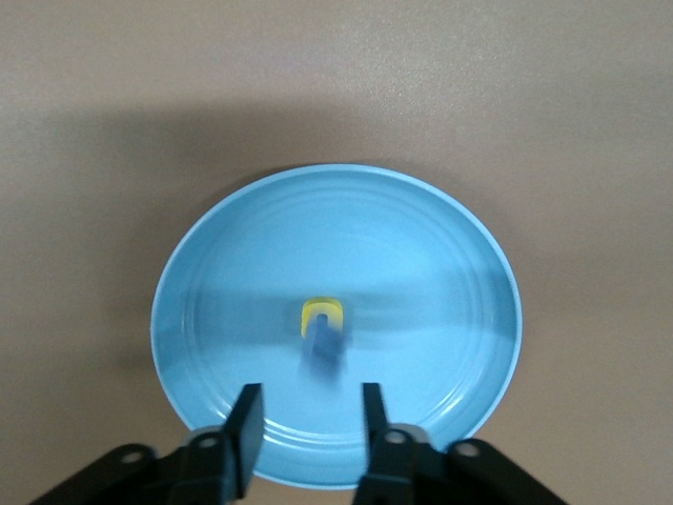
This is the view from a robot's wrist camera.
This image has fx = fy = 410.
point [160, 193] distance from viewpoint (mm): 210
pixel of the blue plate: [200, 316]
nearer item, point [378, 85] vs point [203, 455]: point [203, 455]
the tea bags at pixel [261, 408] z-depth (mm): No tea bags in view.
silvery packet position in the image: Not visible.
